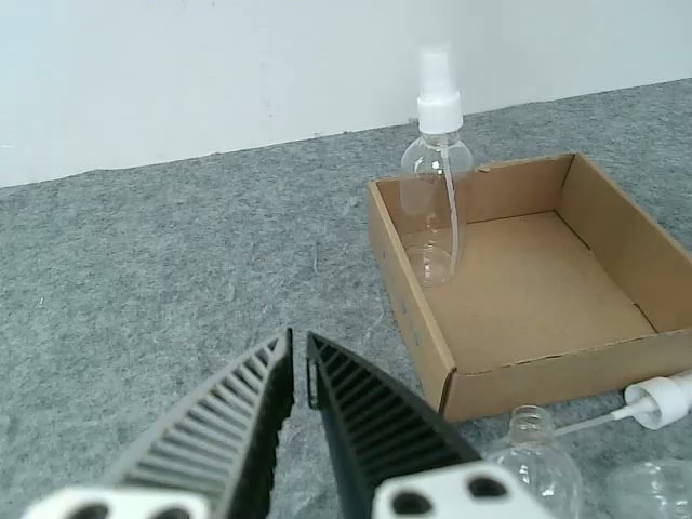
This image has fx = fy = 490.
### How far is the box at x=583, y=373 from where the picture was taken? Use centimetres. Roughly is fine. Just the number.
28

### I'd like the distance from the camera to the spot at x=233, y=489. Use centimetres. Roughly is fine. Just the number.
8

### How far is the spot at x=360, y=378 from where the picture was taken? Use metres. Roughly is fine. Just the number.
0.11

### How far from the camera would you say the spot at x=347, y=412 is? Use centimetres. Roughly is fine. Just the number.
10

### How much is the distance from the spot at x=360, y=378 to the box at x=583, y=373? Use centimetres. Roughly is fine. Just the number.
22

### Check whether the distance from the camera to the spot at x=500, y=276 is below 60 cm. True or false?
True.

